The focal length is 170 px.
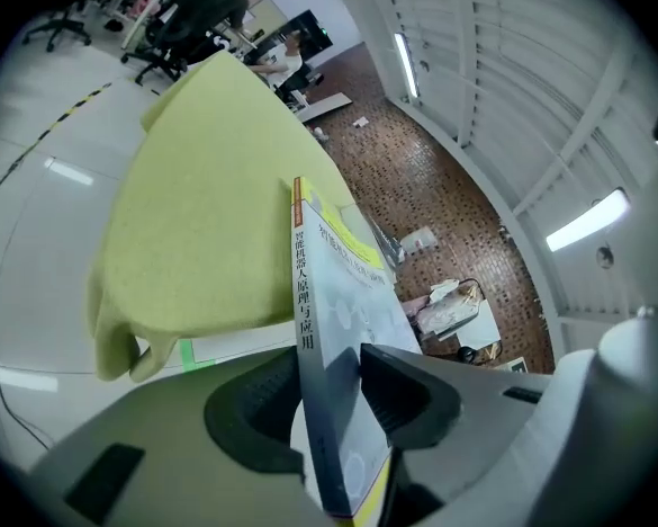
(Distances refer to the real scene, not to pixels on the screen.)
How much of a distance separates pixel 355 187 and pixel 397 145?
1.196 m

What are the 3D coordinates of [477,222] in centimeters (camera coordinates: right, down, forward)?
(218.5, -60.7, 200.8)

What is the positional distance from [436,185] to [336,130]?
274.3 centimetres

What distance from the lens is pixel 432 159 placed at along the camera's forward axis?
243.5cm

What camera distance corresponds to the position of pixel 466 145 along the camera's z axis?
2.196m

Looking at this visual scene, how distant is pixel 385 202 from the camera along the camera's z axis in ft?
8.890

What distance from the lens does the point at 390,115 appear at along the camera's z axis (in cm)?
292.1

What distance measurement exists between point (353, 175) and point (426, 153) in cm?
141.6

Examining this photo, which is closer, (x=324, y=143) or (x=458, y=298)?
(x=458, y=298)

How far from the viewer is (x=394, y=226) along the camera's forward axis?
8.460 feet

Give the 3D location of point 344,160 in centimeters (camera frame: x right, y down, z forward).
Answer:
(32.7, -214.9, 323.1)

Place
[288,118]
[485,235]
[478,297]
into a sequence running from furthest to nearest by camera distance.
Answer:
[485,235] → [478,297] → [288,118]

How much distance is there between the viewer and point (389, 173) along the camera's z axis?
9.039 feet

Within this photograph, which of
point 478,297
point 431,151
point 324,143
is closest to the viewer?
point 478,297

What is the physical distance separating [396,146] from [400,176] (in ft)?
2.375

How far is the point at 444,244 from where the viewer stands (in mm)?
2201

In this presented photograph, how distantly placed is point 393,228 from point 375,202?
0.582m

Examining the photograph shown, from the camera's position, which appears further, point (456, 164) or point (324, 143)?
point (324, 143)

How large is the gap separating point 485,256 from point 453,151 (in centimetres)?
188.9

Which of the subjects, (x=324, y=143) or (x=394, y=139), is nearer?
(x=394, y=139)

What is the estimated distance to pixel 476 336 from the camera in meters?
1.501

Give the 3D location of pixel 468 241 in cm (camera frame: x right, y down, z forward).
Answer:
(200.5, -31.7, 204.3)

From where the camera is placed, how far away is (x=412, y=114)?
269.3 centimetres
